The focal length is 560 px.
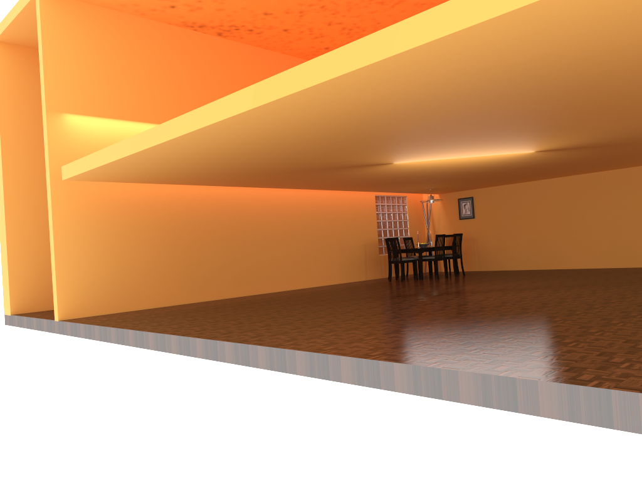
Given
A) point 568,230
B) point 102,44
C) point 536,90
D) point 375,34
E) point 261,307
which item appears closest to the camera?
point 375,34

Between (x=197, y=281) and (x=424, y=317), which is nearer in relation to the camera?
(x=424, y=317)

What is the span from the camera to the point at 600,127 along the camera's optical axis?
18.5ft

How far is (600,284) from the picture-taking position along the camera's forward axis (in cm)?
690

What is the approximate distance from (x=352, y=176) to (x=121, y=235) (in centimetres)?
336

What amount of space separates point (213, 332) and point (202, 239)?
3800mm

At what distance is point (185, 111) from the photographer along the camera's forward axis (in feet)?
27.7

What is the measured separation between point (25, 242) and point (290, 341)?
628 cm

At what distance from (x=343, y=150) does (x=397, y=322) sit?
6.91 feet

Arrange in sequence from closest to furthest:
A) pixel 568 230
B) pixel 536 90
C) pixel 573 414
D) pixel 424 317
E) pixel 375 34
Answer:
pixel 573 414, pixel 375 34, pixel 536 90, pixel 424 317, pixel 568 230

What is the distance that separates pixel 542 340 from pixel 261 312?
11.4ft

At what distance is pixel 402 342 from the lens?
3.79 metres

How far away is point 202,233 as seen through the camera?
27.9 ft

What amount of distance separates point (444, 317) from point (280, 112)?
2.27 meters

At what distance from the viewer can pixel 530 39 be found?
298 cm

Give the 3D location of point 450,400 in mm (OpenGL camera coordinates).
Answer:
(674, -834, -2894)

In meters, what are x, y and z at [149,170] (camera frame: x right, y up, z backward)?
(-1.97, 0.81, -6.38)

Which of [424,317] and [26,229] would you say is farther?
[26,229]

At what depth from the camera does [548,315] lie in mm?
4551

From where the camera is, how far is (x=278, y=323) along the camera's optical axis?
206 inches

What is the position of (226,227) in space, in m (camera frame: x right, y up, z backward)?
(-1.51, 0.20, -8.81)

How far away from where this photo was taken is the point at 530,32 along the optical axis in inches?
113

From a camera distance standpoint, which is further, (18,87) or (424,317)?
(18,87)
